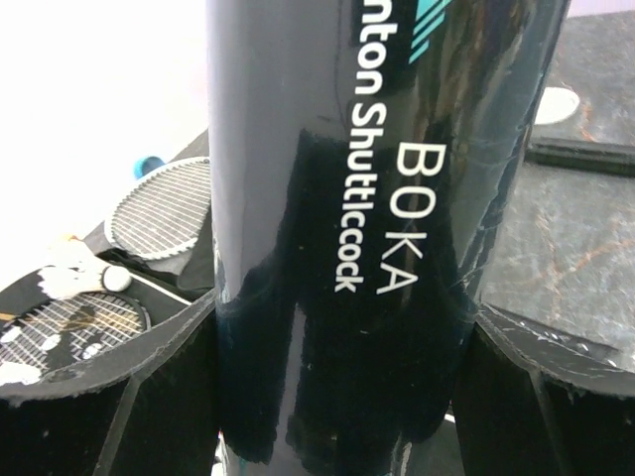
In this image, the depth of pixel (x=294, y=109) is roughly 7.3 cm.
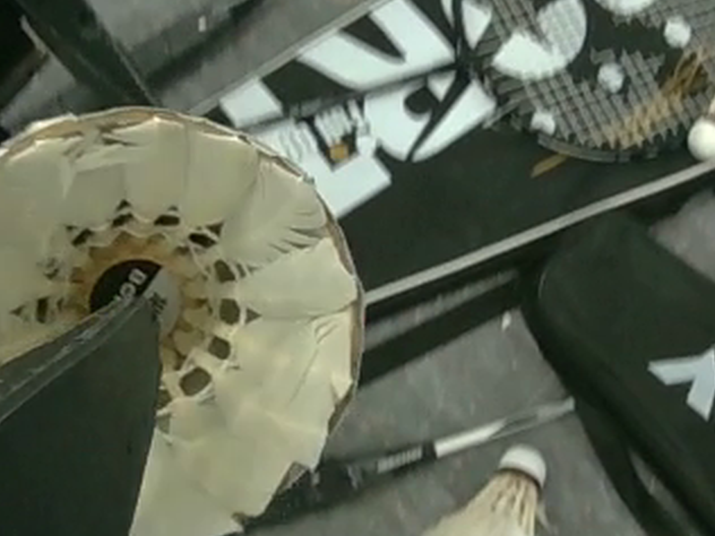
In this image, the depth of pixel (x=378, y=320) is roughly 57.5 cm.
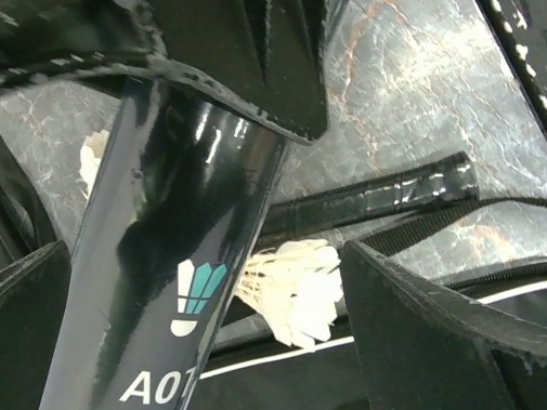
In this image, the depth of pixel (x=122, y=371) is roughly 15.0 cm.
